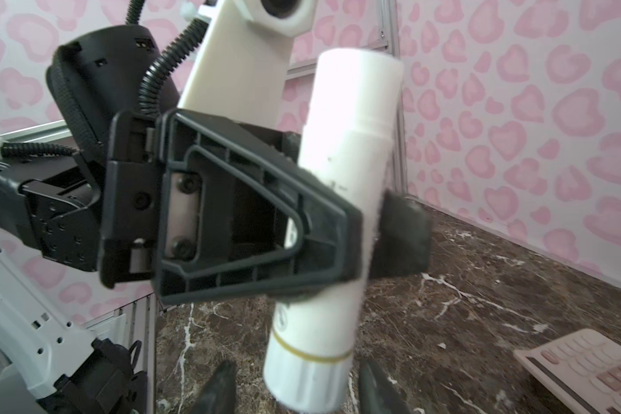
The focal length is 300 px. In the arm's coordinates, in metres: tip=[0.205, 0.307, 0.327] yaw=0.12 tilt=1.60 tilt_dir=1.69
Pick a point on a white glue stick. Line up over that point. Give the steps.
White glue stick: pixel (348, 131)
Where the gripper would land: (291, 351)
Error right in the picture ≈ 0.028 m
Error up in the picture ≈ 0.007 m
Picture right, in the arm's axes = (cos(yaw), sin(yaw)) = (cos(0.12), sin(0.12)) = (0.993, 0.120)
Picture up, in the arm's axes = (-sin(yaw), cos(yaw)) = (-0.120, 0.993)
Move = error right * picture right + error up * picture up = 0.028 * (0.993, 0.120) + 0.007 * (-0.120, 0.993) = (0.027, 0.010) m
Target = tip + move = (0.205, 0.307) + (0.027, 0.010) = (0.232, 0.317) m
Length of the move = sqrt(0.027^2 + 0.010^2) = 0.029 m
Already lined up (within 0.02 m)? 0.029 >= 0.02, so no
